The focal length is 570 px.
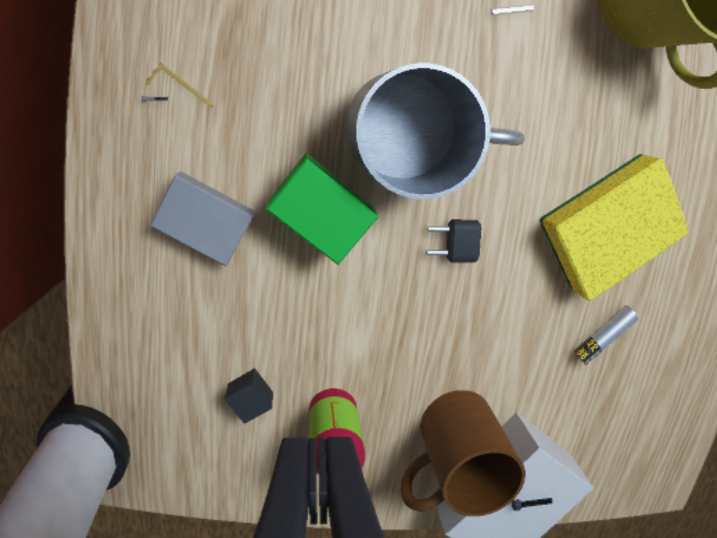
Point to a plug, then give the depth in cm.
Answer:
[459,240], 43.8 cm

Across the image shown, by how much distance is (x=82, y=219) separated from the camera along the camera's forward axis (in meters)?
0.419

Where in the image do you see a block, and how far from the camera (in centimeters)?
(322, 208), 38.5 centimeters

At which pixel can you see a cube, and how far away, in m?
[248,395], 0.446 m

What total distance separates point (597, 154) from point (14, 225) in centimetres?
90.2

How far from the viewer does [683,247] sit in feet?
1.568

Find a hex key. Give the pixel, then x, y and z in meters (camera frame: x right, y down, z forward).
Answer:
(180, 81), at (-0.132, -0.140, 0.394)

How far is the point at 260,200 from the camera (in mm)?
430

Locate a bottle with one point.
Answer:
[336,419]

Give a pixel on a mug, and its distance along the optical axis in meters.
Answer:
[422,131], 0.422 meters

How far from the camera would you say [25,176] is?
886mm

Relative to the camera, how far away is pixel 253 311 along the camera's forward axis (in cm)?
45.5

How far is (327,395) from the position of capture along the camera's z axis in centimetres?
47.0

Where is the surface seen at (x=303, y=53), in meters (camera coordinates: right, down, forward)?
(-0.040, -0.160, 0.401)

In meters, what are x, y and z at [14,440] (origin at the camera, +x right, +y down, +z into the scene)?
(-1.058, 0.536, 1.483)

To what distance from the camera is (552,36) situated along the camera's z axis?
1.355ft

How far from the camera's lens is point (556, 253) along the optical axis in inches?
17.99

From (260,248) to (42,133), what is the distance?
74.9cm

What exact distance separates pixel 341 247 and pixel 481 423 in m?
0.184
